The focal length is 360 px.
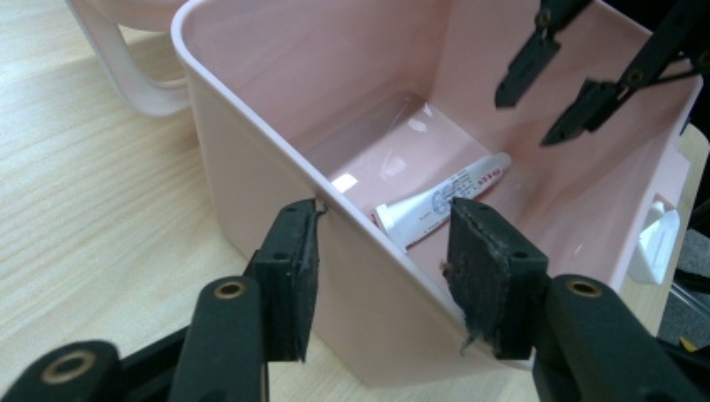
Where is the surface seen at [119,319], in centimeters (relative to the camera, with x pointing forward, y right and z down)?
(17.8, -11.6, 5.8)

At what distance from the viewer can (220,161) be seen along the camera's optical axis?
0.505 ft

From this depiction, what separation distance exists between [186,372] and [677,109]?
22.5cm

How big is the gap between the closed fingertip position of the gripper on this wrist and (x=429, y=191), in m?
0.146

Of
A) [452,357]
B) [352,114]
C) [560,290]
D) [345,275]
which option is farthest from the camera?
[352,114]

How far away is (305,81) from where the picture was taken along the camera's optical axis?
21.6 centimetres

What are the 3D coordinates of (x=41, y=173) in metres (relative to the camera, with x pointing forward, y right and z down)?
(0.206, -0.179, -0.016)

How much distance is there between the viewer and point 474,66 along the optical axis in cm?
26.6

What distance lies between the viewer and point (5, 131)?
213mm

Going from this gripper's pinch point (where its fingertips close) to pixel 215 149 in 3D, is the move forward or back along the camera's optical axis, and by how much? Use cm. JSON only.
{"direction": "forward", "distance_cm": 3.5}

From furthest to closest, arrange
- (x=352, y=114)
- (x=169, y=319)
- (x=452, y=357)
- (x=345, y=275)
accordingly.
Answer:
(x=352, y=114)
(x=169, y=319)
(x=345, y=275)
(x=452, y=357)

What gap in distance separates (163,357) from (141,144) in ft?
0.681

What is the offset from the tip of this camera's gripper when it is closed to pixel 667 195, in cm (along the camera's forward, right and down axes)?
(0.3, 9.1, -0.9)

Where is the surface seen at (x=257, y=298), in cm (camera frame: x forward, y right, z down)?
(6.4, -1.7, 1.7)

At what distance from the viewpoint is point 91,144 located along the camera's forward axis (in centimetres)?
22.2

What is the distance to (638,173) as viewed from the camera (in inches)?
5.60

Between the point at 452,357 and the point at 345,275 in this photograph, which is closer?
the point at 452,357

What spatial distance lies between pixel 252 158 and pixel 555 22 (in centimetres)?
17.0

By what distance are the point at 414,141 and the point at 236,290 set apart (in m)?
0.232

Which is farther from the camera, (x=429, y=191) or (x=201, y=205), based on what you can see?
(x=429, y=191)

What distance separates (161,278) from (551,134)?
221 mm

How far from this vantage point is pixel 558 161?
25.5cm

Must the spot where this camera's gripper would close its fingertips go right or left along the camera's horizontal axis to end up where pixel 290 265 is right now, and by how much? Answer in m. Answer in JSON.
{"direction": "left", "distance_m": 0.022}

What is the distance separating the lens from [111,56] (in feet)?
0.579

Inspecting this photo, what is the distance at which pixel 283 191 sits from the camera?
11.8 centimetres

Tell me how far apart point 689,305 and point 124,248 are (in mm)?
1472

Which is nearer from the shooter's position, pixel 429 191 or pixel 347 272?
pixel 347 272
